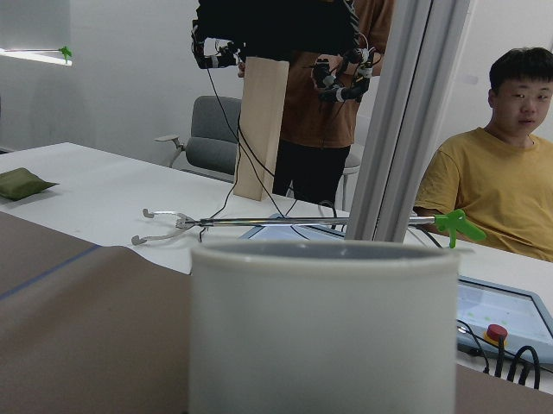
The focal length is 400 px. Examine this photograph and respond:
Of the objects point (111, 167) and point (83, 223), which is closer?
point (83, 223)

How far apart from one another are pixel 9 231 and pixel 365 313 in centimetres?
66.1

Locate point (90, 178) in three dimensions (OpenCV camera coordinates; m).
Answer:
(-0.543, -0.078, 1.159)

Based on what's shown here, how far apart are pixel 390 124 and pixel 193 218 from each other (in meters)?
0.625

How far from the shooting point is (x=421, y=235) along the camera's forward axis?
3.612ft

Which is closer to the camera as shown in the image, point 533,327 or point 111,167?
point 533,327

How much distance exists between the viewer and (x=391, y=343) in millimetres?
139

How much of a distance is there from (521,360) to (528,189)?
89.3cm

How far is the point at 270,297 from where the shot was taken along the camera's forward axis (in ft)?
0.453

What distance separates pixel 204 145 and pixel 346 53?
1.444m

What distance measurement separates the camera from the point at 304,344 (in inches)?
5.08

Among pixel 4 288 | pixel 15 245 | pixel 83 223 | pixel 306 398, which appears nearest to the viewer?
pixel 306 398

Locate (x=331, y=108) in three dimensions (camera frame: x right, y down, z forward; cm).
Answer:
(19.3, -35.0, 143.2)

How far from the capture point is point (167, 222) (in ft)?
3.131

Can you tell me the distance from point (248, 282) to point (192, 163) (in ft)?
7.560

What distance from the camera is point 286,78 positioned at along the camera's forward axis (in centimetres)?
112.0

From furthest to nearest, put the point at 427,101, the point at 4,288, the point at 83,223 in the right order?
1. the point at 83,223
2. the point at 4,288
3. the point at 427,101

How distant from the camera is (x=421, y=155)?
0.392 meters

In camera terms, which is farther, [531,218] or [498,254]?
[531,218]

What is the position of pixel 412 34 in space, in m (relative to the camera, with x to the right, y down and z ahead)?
(0.121, -0.155, 0.359)

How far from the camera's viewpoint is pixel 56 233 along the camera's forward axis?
25.09 inches

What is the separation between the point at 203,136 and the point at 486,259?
1772 millimetres

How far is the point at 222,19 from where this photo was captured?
41.61 inches
